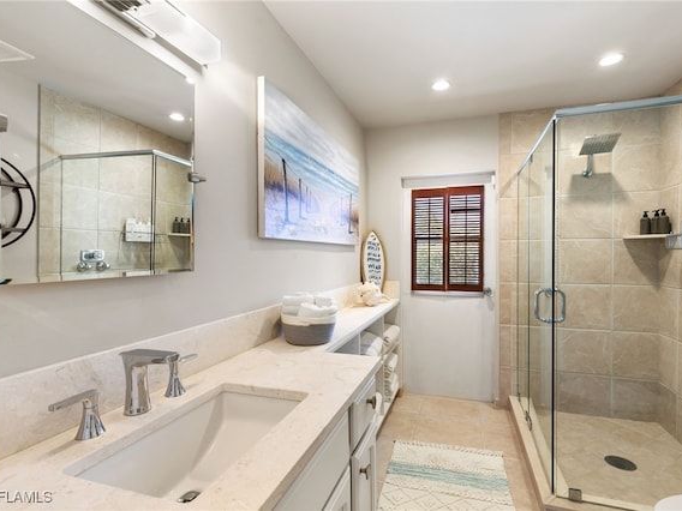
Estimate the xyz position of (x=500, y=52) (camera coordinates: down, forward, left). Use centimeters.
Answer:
(-121, 202, -95)

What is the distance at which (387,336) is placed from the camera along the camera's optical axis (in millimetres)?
2668

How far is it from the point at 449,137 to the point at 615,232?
4.83ft

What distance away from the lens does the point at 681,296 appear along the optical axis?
211 centimetres

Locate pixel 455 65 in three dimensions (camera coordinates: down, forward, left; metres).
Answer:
(-1.21, 2.17, -0.73)

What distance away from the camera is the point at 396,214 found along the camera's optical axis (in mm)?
3204

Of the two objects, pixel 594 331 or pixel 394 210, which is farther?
pixel 394 210

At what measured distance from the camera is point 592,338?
2417 millimetres

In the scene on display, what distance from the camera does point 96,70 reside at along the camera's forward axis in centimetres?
93

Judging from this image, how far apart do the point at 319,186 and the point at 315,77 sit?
0.71 metres

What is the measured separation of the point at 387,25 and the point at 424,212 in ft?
5.51

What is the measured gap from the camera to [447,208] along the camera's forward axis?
3098 mm

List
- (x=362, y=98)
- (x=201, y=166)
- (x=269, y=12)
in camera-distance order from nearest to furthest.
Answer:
(x=201, y=166), (x=269, y=12), (x=362, y=98)

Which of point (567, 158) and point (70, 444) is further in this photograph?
point (567, 158)

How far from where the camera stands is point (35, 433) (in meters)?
0.75

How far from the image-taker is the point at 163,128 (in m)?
1.10

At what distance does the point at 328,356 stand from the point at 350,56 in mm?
1766

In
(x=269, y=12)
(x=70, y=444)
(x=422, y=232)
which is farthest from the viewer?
(x=422, y=232)

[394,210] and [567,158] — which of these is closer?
[567,158]

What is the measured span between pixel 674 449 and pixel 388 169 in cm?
281

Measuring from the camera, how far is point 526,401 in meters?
2.60

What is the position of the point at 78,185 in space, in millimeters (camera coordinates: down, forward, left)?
(-169, 856, 632)

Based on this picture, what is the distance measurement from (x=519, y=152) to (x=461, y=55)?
115cm
